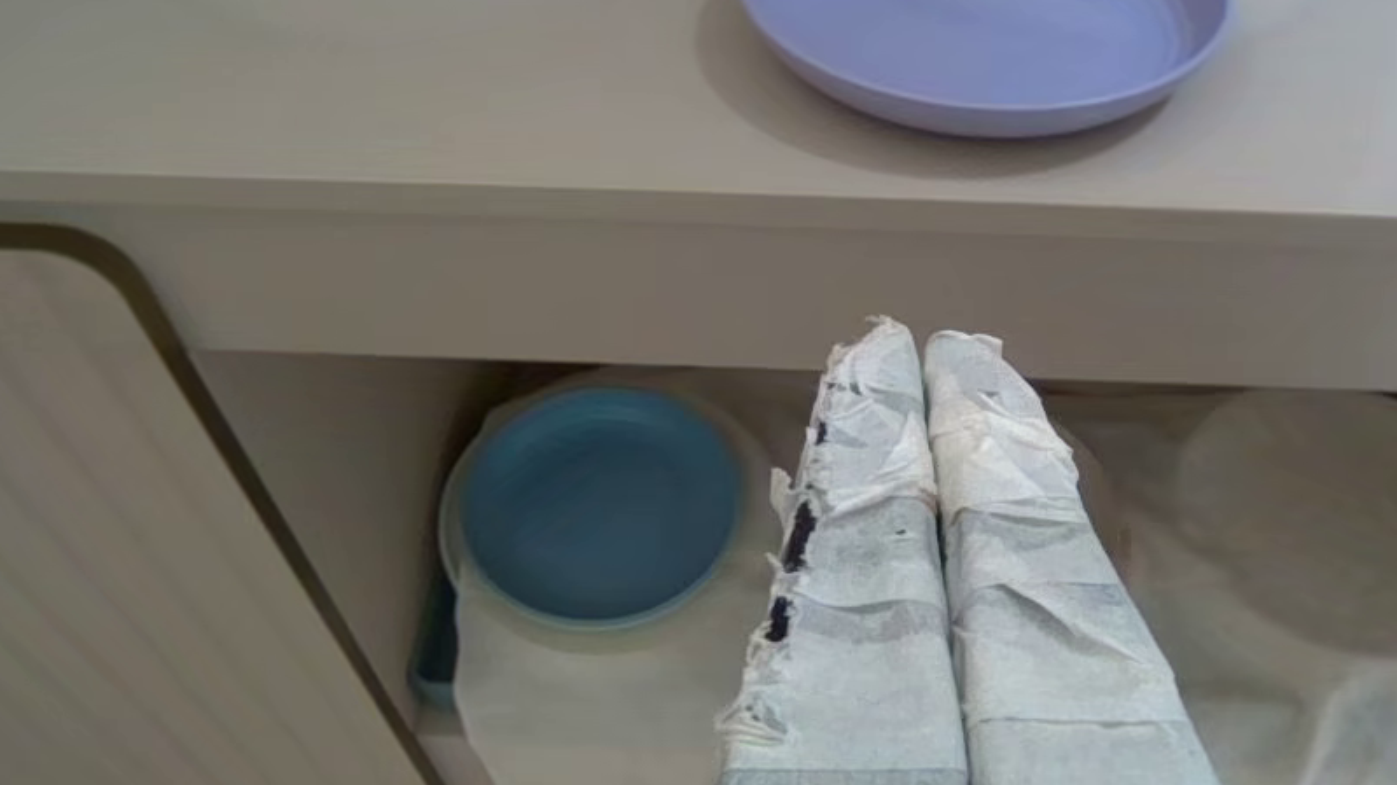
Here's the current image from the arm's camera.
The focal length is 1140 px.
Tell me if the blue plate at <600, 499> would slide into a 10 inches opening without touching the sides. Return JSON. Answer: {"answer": true}
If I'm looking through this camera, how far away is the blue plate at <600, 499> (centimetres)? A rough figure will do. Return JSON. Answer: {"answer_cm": 83}
